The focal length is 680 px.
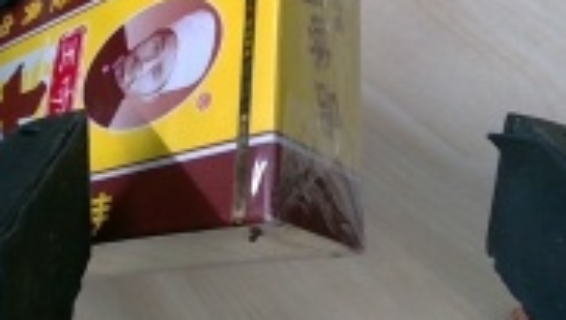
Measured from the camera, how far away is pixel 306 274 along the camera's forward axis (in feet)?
0.635

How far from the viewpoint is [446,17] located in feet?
0.689

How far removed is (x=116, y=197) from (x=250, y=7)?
1.48 inches

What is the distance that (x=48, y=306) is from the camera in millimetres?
78

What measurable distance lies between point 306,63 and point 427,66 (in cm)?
10.6

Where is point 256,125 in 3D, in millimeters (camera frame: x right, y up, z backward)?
(-4, 5, -100)

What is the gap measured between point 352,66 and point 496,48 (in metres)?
0.093

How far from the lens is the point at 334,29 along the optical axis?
116 mm

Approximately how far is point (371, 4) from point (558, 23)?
59mm

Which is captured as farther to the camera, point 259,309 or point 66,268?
point 259,309

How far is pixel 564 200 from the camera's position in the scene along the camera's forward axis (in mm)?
87

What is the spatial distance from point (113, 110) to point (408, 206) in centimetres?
9.7

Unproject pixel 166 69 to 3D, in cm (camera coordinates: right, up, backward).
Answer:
(-2.0, 1.6, -11.4)

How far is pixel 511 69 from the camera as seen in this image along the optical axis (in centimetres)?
19.3

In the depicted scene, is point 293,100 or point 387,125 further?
point 387,125

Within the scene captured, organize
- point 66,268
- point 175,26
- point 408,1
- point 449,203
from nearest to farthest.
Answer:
point 66,268 → point 175,26 → point 449,203 → point 408,1

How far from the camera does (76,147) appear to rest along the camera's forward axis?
87 mm

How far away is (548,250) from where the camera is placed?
9.1 centimetres

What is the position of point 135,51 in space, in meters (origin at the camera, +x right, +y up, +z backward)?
(-0.027, 0.020, -0.121)

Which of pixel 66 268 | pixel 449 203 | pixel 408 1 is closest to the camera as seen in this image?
pixel 66 268

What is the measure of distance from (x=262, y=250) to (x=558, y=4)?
0.131 metres

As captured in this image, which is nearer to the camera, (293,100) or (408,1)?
(293,100)

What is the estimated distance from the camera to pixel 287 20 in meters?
0.105
